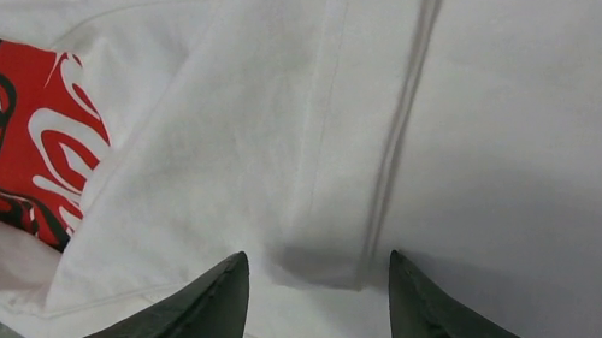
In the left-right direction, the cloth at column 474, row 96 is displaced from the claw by 40 millimeters right.
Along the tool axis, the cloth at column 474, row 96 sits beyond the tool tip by 15 millimeters.
